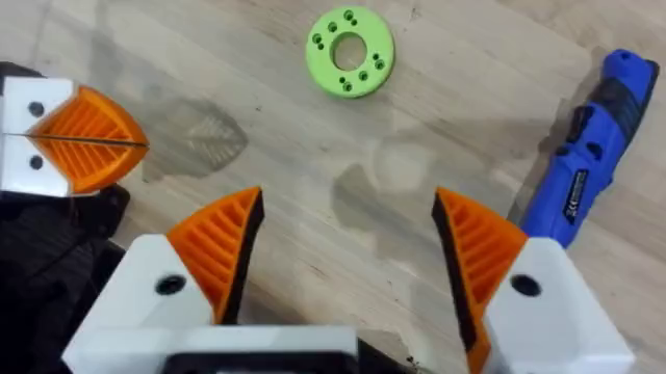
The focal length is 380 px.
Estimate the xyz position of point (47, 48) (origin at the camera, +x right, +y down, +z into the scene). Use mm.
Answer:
(-353, -163, 462)

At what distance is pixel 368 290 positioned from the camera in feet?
1.433

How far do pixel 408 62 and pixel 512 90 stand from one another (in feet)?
0.353

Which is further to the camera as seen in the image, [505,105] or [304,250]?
[304,250]

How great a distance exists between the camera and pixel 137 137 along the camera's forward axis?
27.3cm

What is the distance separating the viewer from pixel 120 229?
0.480 metres

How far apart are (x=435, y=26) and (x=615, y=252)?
11.61 inches

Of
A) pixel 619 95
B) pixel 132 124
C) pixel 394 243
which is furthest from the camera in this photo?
pixel 394 243

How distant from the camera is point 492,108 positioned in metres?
0.386

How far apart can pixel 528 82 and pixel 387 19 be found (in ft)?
0.507

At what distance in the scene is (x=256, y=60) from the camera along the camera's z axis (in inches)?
16.53

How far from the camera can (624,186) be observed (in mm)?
377

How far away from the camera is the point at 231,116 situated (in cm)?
43.4

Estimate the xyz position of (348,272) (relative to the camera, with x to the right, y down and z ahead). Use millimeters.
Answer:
(12, 105, 438)

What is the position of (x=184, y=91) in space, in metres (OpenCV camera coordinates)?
(-0.177, -0.104, 0.440)

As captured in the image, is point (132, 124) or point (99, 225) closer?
point (132, 124)

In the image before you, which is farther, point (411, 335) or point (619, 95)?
point (411, 335)

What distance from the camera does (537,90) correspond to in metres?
0.377

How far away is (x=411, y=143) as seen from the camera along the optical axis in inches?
15.94

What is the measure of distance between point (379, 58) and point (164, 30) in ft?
0.814

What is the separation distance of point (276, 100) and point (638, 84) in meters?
0.346

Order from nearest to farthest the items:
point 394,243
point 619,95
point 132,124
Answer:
point 132,124 < point 619,95 < point 394,243

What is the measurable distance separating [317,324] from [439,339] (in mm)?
141
